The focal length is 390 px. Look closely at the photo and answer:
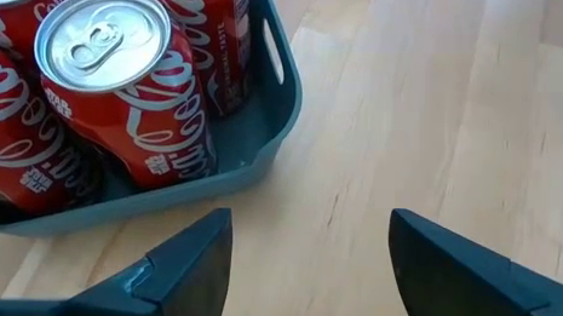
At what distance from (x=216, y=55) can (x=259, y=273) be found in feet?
0.431

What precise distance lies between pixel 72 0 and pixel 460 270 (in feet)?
0.567

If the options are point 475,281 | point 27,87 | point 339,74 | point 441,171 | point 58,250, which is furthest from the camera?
point 339,74

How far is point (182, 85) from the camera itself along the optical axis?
0.165 meters

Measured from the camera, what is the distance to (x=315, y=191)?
0.262m

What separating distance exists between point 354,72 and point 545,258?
6.98 inches

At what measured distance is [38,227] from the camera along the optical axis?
0.201 meters

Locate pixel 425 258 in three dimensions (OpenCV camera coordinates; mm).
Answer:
(30, 21, 84)

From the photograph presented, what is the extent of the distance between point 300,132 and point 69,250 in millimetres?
170

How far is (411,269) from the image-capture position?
9.1cm

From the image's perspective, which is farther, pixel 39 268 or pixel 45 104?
pixel 39 268

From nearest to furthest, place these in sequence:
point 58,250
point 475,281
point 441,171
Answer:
point 475,281 < point 58,250 < point 441,171

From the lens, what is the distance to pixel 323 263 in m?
0.243

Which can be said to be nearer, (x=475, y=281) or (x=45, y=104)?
(x=475, y=281)

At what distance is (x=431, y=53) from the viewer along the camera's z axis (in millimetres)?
316

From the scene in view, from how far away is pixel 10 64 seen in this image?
0.164 meters

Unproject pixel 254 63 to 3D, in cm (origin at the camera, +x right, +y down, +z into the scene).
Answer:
(-1.9, -6.4, 26.6)

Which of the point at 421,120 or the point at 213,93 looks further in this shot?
the point at 421,120

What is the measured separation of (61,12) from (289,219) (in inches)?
6.65

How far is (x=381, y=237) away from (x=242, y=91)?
132mm

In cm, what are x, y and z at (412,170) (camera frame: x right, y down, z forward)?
(8.9, 0.8, 27.2)

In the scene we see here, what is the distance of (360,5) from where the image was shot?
0.336 meters

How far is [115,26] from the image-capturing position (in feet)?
0.514
